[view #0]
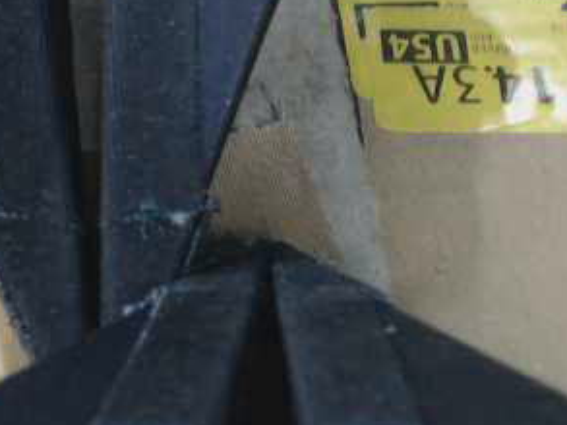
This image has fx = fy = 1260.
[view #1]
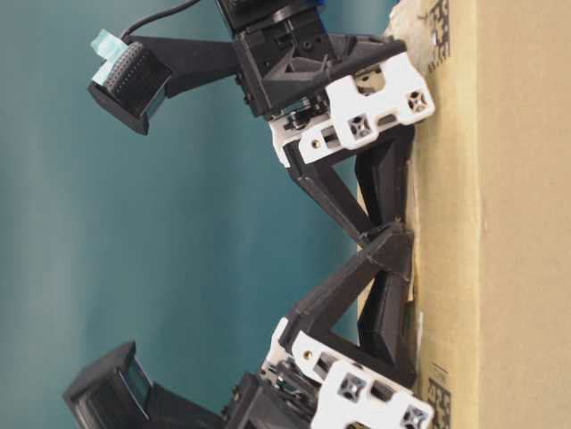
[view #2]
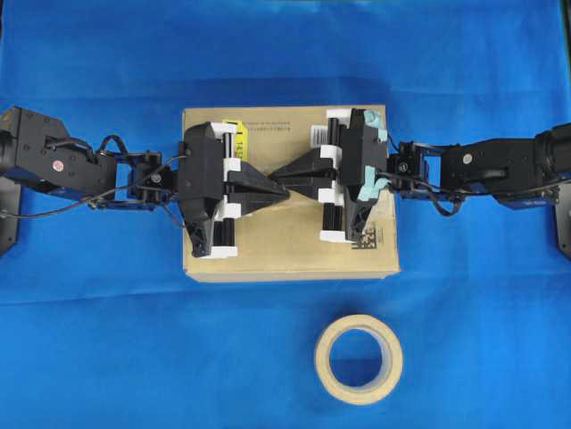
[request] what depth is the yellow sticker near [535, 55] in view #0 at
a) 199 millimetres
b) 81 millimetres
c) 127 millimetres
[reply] a
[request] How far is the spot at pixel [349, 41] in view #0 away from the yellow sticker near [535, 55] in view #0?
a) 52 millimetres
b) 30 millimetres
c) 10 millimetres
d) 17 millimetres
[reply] b
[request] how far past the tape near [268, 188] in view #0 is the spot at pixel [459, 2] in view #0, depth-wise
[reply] 27 millimetres.
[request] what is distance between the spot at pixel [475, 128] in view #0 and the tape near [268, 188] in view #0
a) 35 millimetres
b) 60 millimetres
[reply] a
